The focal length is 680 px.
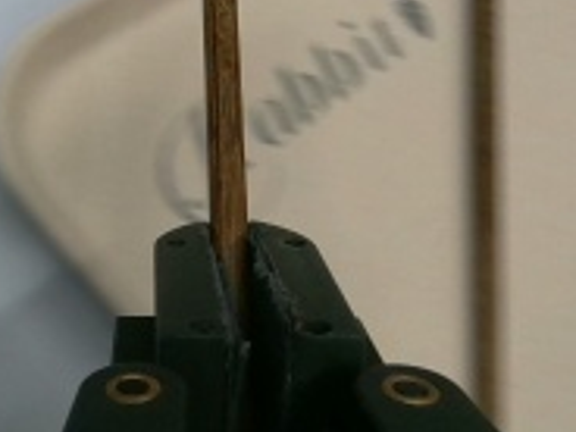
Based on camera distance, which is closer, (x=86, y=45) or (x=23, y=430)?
(x=23, y=430)

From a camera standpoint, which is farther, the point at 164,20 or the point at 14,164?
the point at 164,20

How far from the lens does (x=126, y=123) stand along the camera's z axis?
0.166 metres

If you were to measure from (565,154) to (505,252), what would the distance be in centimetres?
3.8

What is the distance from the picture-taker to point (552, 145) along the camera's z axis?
199 mm

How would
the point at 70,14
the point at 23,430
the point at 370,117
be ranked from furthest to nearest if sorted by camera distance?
1. the point at 370,117
2. the point at 70,14
3. the point at 23,430

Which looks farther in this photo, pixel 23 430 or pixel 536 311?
pixel 536 311

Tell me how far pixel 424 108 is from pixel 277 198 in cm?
5.2

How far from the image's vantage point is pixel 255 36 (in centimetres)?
18.9

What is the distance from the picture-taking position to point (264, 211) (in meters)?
0.166

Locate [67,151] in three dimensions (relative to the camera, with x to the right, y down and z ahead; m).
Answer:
(-0.053, -0.016, 0.158)

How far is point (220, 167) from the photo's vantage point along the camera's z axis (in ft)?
0.338

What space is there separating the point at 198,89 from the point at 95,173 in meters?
0.037

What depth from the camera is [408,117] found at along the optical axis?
190 mm

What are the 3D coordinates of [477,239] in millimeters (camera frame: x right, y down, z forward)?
(46, 6, 179)

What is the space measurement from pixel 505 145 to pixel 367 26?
0.050m

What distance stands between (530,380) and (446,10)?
0.357ft

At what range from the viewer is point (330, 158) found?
178 mm

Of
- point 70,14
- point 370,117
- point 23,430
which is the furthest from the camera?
point 370,117

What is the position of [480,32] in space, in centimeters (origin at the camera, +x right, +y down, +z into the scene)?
(5.5, -5.3, 21.2)

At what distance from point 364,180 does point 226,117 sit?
0.078 meters

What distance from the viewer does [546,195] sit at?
19.1 cm

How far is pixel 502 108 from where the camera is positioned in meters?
0.201
